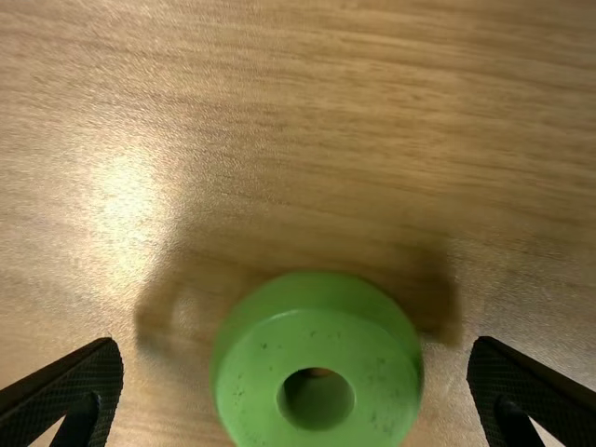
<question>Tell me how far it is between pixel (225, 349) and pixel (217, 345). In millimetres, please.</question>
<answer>7 mm</answer>
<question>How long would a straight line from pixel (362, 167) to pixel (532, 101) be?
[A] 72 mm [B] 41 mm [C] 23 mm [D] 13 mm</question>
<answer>[B] 41 mm</answer>
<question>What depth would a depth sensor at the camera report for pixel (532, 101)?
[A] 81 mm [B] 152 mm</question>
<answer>[A] 81 mm</answer>
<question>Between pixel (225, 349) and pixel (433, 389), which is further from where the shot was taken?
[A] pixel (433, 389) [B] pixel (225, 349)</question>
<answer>[A] pixel (433, 389)</answer>
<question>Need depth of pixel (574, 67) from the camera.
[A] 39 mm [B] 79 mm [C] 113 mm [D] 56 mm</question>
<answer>[B] 79 mm</answer>
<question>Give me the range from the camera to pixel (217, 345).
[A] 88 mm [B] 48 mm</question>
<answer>[A] 88 mm</answer>
